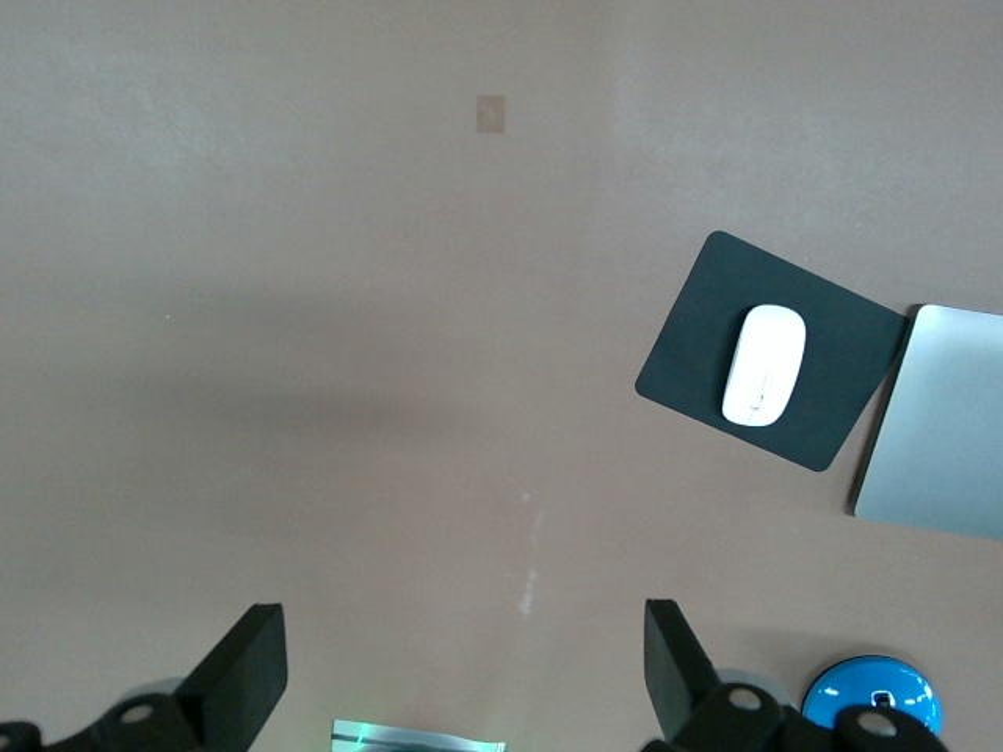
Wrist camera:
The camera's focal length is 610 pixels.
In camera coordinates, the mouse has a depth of 21 inches.
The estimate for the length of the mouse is 4 inches.
